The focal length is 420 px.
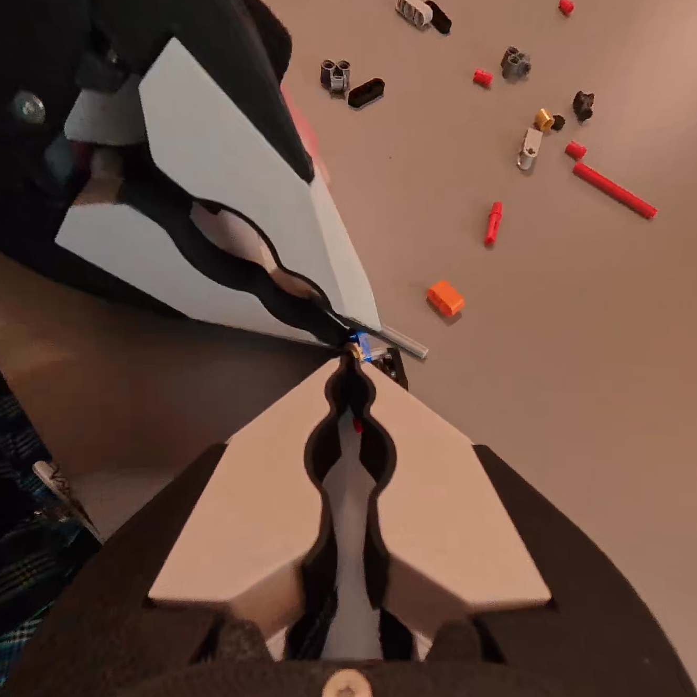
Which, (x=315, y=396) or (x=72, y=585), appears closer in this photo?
(x=72, y=585)

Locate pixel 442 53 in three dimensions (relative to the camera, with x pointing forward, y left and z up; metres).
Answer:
(0.271, -0.055, 0.165)

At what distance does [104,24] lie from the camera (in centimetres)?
9.6

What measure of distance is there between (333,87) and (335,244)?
0.147 metres

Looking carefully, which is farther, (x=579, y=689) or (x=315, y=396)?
(x=315, y=396)

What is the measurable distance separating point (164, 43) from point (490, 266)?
0.151 m

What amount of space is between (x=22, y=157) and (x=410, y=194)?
15.7 cm

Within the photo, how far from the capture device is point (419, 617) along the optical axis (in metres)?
0.065

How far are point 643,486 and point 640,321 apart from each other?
79 mm

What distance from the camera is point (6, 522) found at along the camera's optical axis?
0.148 m

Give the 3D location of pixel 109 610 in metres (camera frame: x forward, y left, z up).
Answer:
(0.057, 0.035, -0.039)

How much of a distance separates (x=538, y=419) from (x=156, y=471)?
0.149 meters

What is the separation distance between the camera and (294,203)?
122 millimetres

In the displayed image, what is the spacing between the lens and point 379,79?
0.246 m

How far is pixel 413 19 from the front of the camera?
0.277m

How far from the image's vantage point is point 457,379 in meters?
0.175

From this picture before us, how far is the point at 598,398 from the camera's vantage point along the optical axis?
17.8 centimetres

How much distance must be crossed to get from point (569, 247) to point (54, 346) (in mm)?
231

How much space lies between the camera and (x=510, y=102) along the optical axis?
25.8cm

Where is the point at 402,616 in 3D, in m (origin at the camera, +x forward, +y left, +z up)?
(0.068, -0.010, -0.048)
